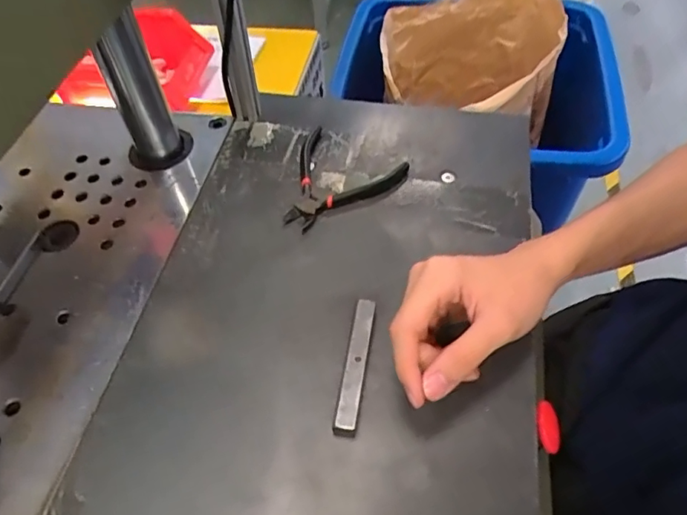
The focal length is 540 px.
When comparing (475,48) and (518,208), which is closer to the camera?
(518,208)

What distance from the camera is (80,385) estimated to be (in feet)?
1.263

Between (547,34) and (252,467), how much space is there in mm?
986

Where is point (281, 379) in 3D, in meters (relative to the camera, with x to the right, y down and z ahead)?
(-0.044, 0.088, 0.386)

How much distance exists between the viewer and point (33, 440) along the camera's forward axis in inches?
14.30

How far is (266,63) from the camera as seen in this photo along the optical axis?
811mm

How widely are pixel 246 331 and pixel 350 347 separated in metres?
0.088

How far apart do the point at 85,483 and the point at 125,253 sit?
0.191 m

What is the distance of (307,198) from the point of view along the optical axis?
481 millimetres

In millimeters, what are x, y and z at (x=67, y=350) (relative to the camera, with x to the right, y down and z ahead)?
(-208, 70, 405)

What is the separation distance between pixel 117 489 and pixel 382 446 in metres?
0.169

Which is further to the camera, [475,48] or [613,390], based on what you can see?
[475,48]

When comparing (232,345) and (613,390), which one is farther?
(613,390)

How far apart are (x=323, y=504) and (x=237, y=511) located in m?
0.053

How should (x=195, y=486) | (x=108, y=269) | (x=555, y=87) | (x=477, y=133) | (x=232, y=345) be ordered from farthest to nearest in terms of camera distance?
(x=555, y=87) > (x=477, y=133) > (x=108, y=269) > (x=232, y=345) > (x=195, y=486)

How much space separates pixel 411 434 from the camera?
1.170ft

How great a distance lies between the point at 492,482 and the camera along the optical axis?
33.1 centimetres

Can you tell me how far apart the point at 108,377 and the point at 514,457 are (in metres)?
0.285

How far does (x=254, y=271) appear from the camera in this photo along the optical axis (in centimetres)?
45.2

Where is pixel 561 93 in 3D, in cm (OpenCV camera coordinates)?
(40.7, -30.5, 100.1)

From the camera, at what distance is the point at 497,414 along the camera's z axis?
36.4cm

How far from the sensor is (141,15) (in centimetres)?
64.3

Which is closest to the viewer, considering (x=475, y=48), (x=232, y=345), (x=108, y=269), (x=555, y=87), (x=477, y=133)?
(x=232, y=345)
